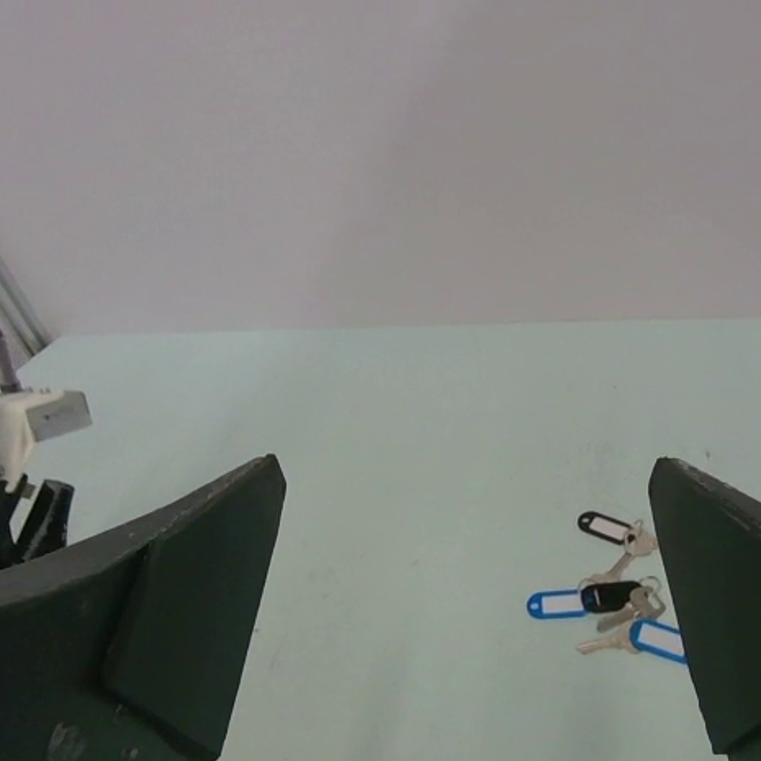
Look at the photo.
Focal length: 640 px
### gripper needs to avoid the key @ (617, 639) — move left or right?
left

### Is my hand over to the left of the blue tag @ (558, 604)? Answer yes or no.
Yes

